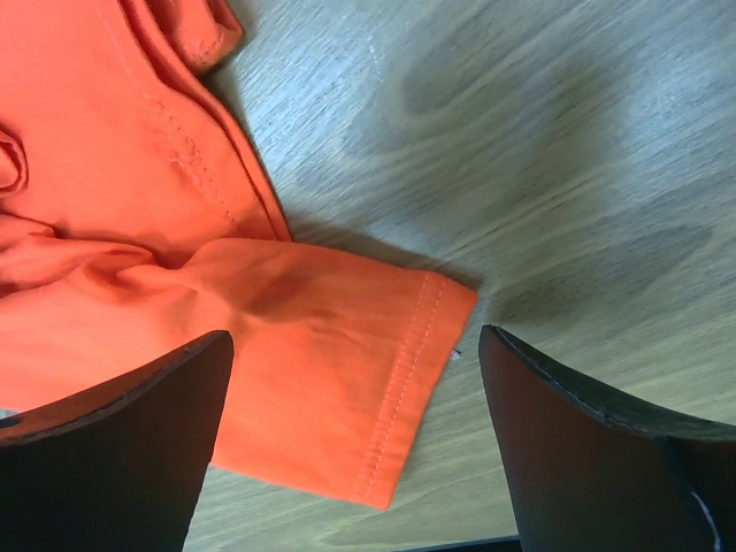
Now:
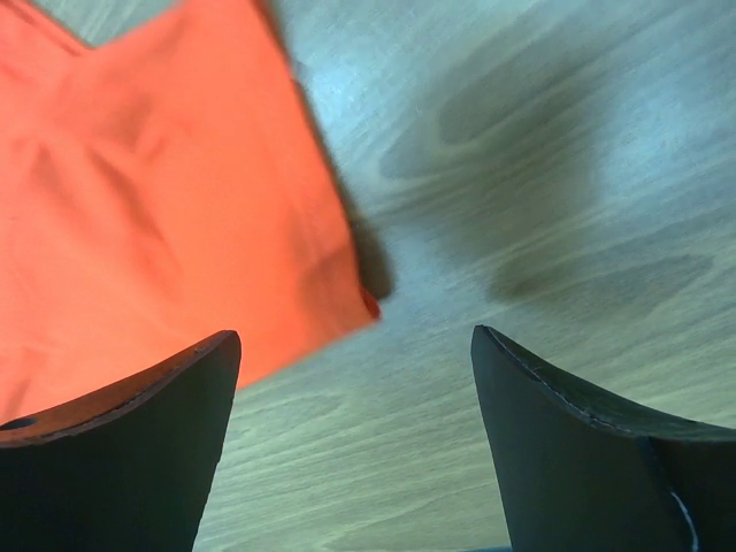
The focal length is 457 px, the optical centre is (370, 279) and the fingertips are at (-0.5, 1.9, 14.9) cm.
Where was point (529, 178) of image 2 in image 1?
[508, 147]
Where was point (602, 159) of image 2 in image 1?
[589, 121]
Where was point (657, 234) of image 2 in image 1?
[651, 203]
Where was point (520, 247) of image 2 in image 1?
[501, 225]
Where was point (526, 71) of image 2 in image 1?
[496, 26]
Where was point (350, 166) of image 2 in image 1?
[311, 146]
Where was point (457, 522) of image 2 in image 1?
[453, 514]
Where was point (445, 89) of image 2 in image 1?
[407, 51]
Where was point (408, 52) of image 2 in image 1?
[364, 13]
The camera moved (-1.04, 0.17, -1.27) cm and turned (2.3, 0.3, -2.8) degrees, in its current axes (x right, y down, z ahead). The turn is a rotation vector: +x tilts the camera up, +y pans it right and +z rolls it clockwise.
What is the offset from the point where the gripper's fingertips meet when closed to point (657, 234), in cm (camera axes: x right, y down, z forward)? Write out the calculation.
Match in image 1: (651, 203)
Lens distortion: small
Corrected for the turn = (651, 203) rotated by (-2.3, -0.3, 2.8) degrees = (649, 236)
Parallax in x = 649 - 657 = -8 px, too small to triangulate
Depth by eye ≈ 14.0 cm
Right of the camera = (x - centre x) * depth / focal length = (657 - 370) * 14.0 / 457 = 8.8 cm
Down from the camera = (y - centre y) * depth / focal length = (234 - 279) * 14.0 / 457 = -1.4 cm
From the fingertips = (right, down, depth) - fingertips = (8.8, -1.4, 14.0) - (-0.5, 1.9, 14.9) = (9.3, -3.3, -0.9) cm
If I closed now, would that point be between the fingertips? no
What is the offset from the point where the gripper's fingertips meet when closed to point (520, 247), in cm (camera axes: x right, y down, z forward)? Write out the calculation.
Match in image 1: (501, 225)
Lens distortion: small
Corrected for the turn = (501, 225) rotated by (-2.3, -0.3, 2.8) degrees = (500, 250)
Parallax in x = 500 - 520 = -20 px
Pixels from centre = 500 - 370 = 130 px
Depth = (focal length * move right - pixels from centre * move ahead) / parallax = (457 * (-1.04) - 130 * (-1.27)) / (-20) = (-475.28 - (-165.1)) / (-20) = -310.18 / (-20) = 15.5 cm
Right of the camera = (x - centre x) * depth / focal length = (520 - 370) * 15.5 / 457 = 5.1 cm
Down from the camera = (y - centre y) * depth / focal length = (247 - 279) * 15.5 / 457 = -1.1 cm
From the fingertips = (right, down, depth) - fingertips = (5.1, -1.1, 15.5) - (-0.5, 1.9, 14.9) = (5.6, -3.0, 0.6) cm
If I closed now, would that point be between the fingertips? no
